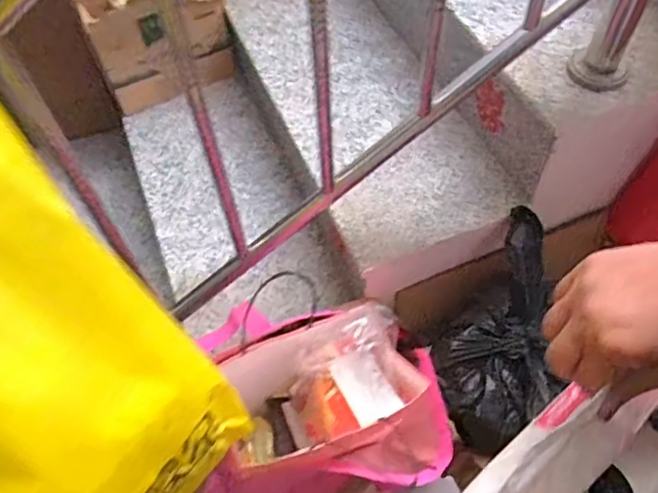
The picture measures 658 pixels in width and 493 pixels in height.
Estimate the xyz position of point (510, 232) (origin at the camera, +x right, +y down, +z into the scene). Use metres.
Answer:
(0.276, -0.021, 0.833)

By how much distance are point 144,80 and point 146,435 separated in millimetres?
1020

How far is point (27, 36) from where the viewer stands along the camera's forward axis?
1.17 meters

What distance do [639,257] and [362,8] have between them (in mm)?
1011

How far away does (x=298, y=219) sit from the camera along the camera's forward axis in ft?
2.48

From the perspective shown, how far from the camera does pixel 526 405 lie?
797mm

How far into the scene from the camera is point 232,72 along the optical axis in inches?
50.03

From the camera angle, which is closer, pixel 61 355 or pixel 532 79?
pixel 61 355

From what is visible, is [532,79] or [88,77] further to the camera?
[88,77]

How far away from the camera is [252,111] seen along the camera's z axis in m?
1.26

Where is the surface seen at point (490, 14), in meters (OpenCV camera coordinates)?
(0.256, -0.369, 0.870)

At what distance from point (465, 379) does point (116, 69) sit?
94.6 cm

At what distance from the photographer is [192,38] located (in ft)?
3.96

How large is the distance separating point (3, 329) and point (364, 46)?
958 mm

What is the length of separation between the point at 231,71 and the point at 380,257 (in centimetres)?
66.9

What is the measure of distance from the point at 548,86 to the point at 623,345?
589mm

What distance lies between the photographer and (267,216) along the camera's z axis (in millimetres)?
1104

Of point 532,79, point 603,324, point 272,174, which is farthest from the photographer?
point 272,174

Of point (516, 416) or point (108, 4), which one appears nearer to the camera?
point (516, 416)

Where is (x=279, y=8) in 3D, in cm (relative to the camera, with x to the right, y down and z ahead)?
(-10.4, -51.0, 119.2)

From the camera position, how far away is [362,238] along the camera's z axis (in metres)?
0.84

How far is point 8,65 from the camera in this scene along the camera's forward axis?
1202 mm

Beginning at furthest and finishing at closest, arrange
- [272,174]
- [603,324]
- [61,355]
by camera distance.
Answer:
[272,174]
[61,355]
[603,324]
